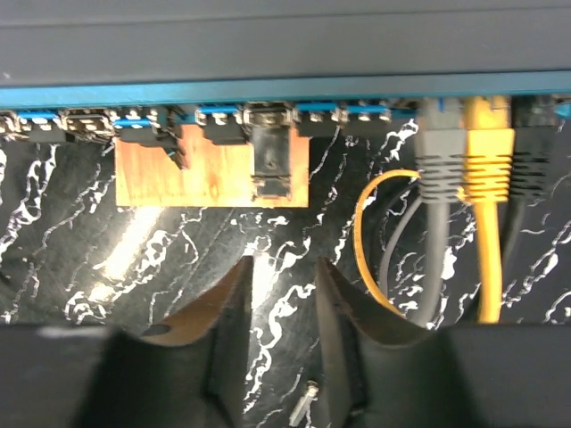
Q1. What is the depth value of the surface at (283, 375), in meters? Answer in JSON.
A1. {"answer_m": 0.432}

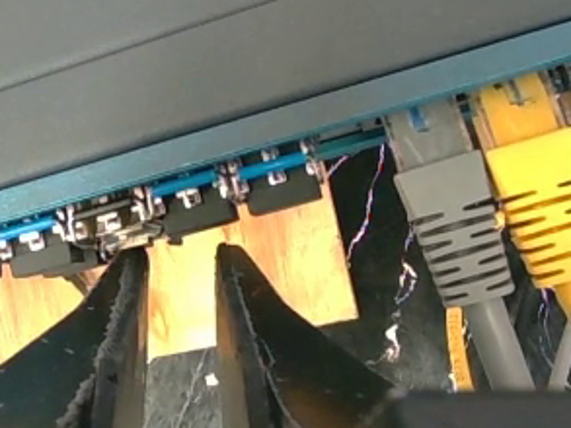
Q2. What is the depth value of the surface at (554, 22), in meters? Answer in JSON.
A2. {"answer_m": 0.110}

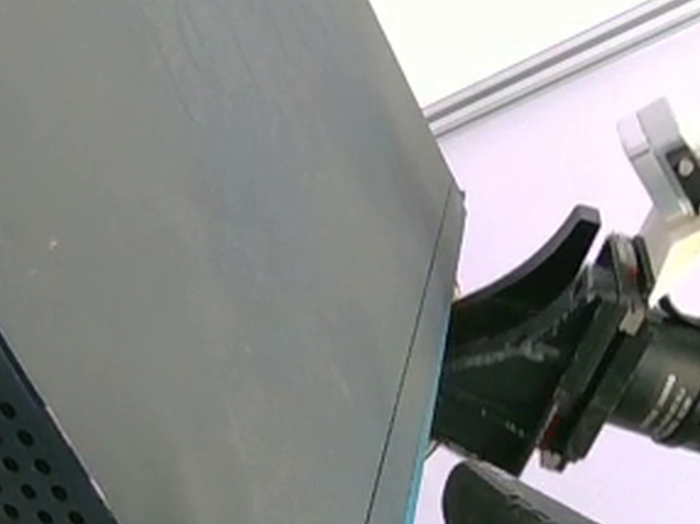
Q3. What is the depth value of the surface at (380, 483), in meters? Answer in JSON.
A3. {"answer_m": 0.250}

